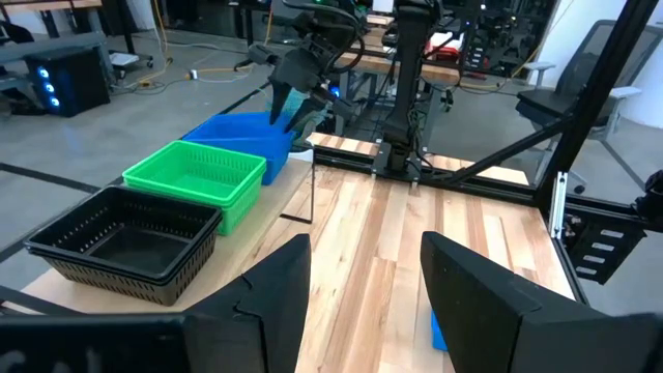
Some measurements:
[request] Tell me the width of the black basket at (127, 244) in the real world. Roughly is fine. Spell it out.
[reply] one hundred sixty-two millimetres
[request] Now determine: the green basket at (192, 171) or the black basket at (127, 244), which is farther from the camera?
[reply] the green basket
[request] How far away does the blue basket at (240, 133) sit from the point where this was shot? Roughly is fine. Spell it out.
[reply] six hundred one millimetres
